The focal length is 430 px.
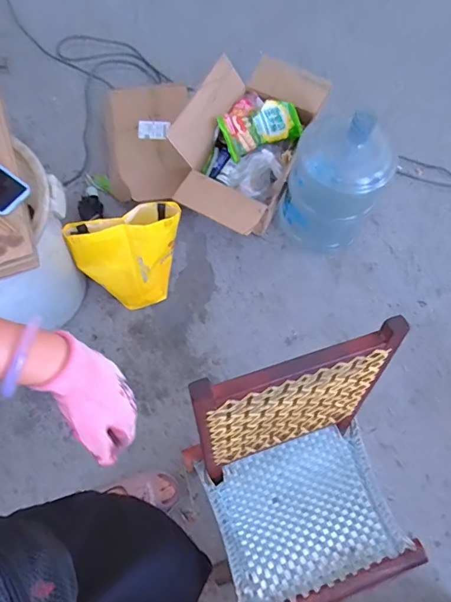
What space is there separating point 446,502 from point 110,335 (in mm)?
1042

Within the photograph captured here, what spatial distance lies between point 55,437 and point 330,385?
2.819ft

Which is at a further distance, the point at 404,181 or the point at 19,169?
the point at 404,181

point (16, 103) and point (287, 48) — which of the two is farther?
point (287, 48)

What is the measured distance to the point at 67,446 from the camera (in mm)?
1176

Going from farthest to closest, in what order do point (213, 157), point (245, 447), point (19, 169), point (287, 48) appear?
point (287, 48), point (213, 157), point (19, 169), point (245, 447)

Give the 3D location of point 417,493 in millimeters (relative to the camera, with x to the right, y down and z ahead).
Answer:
(523, 524, 1183)

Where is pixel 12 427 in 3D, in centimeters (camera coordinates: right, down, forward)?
(-58.9, 35.0, 119.7)

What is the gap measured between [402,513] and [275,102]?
3.942ft

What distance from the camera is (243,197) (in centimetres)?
125.6

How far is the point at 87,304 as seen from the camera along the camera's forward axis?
1327 millimetres

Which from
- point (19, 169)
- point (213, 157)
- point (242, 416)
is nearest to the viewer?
point (242, 416)

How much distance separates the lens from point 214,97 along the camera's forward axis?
1312 mm

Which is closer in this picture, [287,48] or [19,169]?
[19,169]

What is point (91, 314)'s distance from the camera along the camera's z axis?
1299 millimetres

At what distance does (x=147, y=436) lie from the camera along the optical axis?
3.975ft

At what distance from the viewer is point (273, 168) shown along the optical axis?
128.8 cm

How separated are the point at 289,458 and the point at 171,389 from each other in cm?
50.4

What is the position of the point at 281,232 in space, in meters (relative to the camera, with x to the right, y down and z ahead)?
(0.182, -0.225, 1.417)

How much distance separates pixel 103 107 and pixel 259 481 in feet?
4.581

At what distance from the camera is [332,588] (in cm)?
73.8

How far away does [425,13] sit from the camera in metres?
1.800

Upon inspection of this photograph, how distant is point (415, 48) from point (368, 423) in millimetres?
1604
